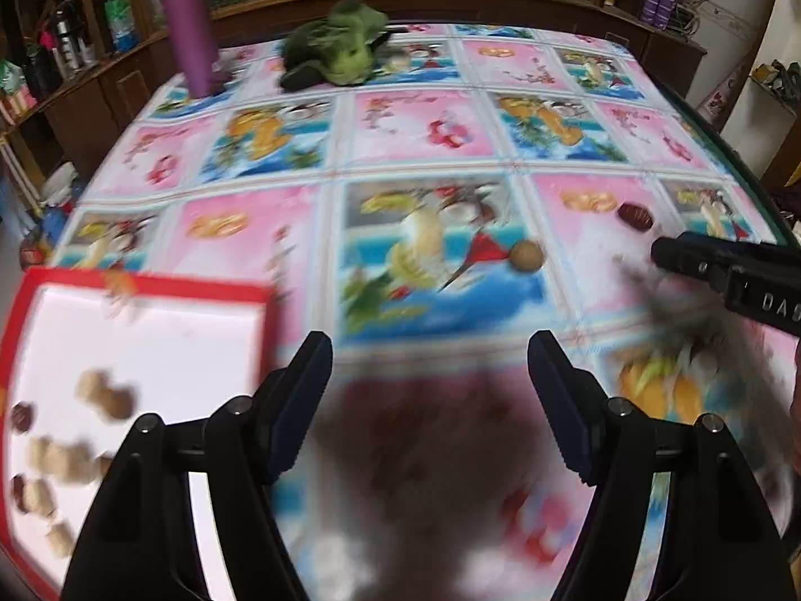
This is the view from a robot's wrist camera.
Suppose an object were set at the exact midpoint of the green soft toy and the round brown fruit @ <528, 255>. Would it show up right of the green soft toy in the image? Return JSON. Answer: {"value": "yes"}
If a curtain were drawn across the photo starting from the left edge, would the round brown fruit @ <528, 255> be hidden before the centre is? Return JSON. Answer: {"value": "no"}
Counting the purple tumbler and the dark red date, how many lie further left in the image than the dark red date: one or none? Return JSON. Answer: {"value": "one"}
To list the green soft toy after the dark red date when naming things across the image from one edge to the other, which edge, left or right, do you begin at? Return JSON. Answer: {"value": "right"}
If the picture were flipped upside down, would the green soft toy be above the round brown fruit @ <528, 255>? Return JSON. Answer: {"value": "no"}
